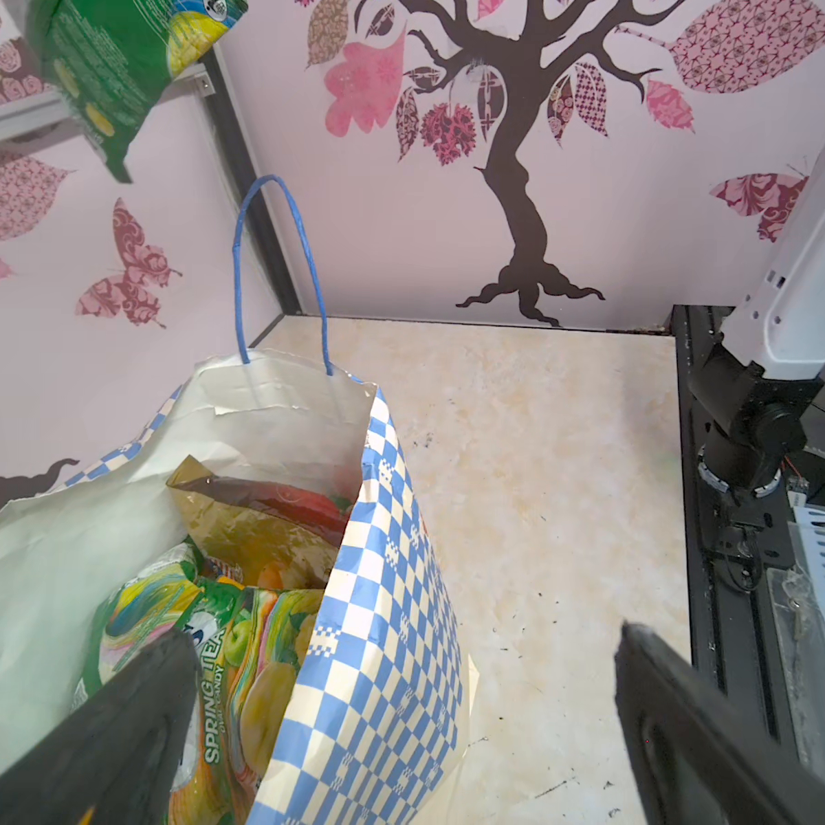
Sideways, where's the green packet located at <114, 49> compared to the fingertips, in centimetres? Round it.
left: 15 centimetres
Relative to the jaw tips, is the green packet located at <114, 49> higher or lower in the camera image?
higher
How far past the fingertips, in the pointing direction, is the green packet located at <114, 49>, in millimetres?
230 millimetres
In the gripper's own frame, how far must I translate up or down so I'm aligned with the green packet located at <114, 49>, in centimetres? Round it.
up: 13 centimetres
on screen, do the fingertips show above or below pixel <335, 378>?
below
